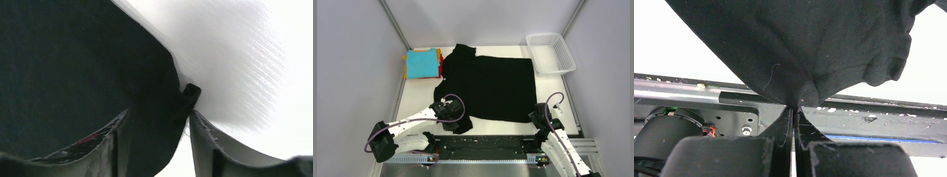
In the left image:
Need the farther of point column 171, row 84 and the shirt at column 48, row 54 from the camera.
The shirt at column 48, row 54.
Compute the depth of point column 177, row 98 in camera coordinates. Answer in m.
0.147 m.
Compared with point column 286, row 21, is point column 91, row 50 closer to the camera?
No.
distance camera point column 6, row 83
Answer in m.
0.212 m.
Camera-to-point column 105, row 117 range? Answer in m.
0.179 m.
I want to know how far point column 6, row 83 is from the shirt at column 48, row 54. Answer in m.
0.071 m.
